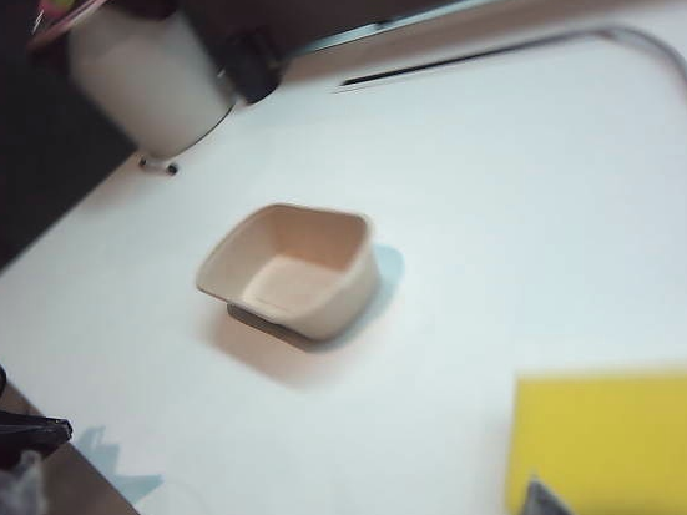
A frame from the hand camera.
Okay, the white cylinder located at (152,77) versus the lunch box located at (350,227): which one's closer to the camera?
The lunch box
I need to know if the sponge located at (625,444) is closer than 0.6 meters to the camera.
Yes
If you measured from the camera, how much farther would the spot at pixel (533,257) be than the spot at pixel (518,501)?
0.134 meters
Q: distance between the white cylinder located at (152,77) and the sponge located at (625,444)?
0.858 meters
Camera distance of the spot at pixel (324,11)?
0.896 meters
